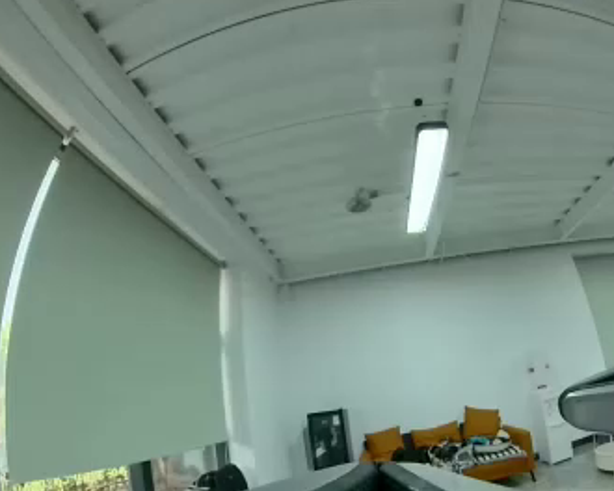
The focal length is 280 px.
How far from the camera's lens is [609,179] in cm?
217.3

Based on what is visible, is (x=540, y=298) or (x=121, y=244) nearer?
(x=121, y=244)

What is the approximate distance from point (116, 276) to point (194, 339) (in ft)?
2.957

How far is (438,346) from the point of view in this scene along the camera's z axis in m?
3.152

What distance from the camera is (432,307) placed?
343.2 cm

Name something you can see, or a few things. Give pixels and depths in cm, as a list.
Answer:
- orange sofa (482, 421): 242.8 cm

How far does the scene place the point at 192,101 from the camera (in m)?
1.917

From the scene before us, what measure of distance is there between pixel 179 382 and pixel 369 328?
2406 millimetres

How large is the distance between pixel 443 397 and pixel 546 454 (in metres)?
1.519

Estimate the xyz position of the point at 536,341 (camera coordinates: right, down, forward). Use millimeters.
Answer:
(3041, 1138, 2791)

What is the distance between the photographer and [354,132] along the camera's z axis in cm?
223.7

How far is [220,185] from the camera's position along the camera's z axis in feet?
8.742

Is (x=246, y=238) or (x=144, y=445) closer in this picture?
(x=144, y=445)

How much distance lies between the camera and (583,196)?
2.667 m

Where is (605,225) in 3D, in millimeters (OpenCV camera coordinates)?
(4721, -684, 3108)

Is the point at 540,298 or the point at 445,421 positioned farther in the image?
the point at 540,298

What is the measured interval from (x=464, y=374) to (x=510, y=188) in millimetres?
2365

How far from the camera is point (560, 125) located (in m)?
1.912
